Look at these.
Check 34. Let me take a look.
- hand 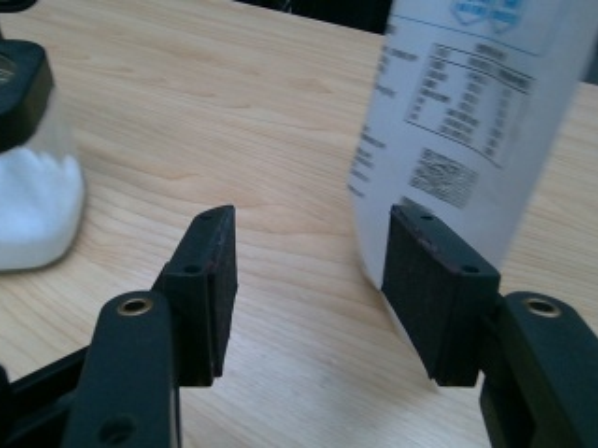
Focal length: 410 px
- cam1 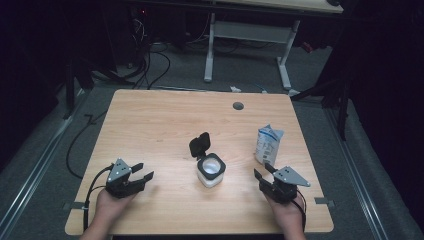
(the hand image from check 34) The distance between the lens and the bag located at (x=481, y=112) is 12.7 cm.
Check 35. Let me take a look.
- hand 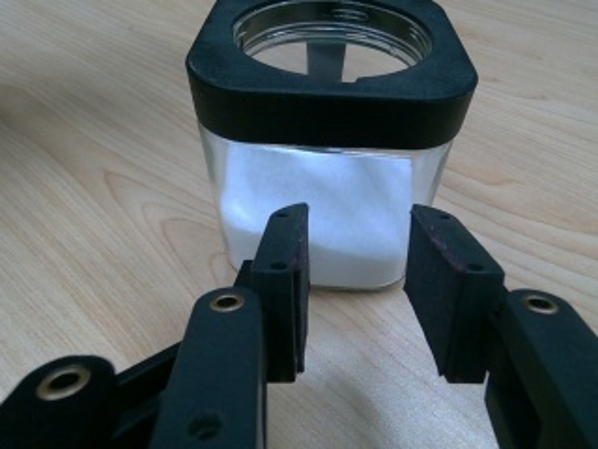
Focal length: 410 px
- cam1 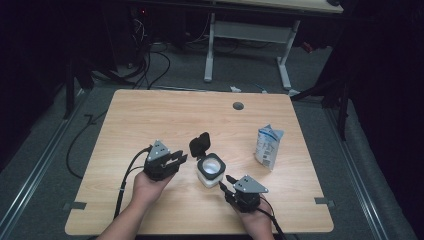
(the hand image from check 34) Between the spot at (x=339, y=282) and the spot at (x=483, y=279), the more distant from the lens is the spot at (x=339, y=282).
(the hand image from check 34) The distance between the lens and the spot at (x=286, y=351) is 17.0 cm.
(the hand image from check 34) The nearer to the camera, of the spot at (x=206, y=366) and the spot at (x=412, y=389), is the spot at (x=206, y=366).
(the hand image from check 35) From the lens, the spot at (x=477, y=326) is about 7.5 cm away.
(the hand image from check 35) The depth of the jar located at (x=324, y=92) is 9.1 cm.
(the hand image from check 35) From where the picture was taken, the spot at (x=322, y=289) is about 15.2 cm away.
